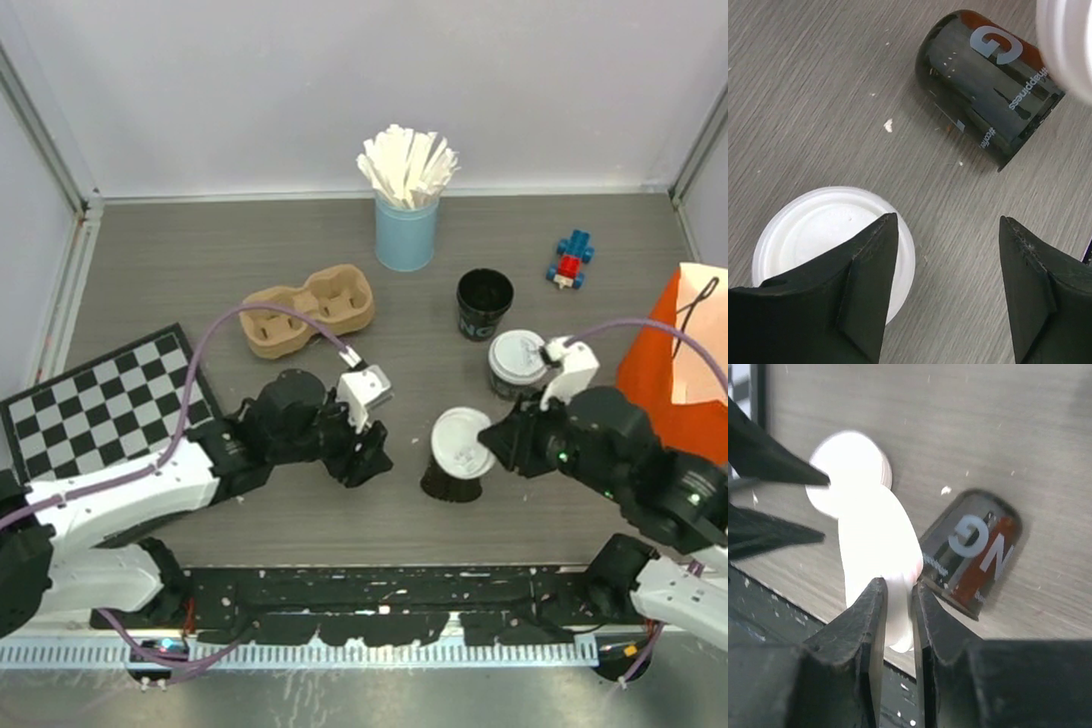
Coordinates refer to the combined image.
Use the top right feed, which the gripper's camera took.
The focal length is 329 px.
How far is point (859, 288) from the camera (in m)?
0.088
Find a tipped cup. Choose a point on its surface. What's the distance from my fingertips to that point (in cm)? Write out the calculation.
Where the fingertips would meet: at (947, 223), depth ≈ 14.9 cm
Tipped cup: at (984, 91), depth ≈ 19.7 cm
Forward = object depth - fingertip depth = 19.7 - 14.9 = 4.8 cm
Right of the fingertips ≈ 2.1 cm
Down from the fingertips ≈ -7.4 cm
Total distance = √(forward² + right² + down²) = √(4.8² + 2.1² + (-7.4)²) = 9.1 cm
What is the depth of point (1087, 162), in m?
0.283
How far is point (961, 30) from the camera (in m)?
0.206
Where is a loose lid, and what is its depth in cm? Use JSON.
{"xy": [821, 234], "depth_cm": 19.7}
